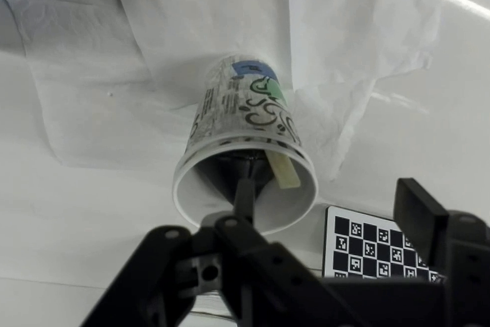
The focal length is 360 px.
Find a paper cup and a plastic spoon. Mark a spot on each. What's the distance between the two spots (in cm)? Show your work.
Paper cup: at (239, 113), depth ≈ 22.0 cm
Plastic spoon: at (283, 169), depth ≈ 19.2 cm
Difference in the image plane ≈ 4.1 cm
Depth difference = 22.0 - 19.2 = 2.8 cm
Straight-line distance = sqrt(difference in the image plane^2 + depth difference^2) = sqrt(4.1^2 + 2.8^2) = 5.0 cm
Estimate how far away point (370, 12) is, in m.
0.28
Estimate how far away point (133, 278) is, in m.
0.09
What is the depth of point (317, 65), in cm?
30.2
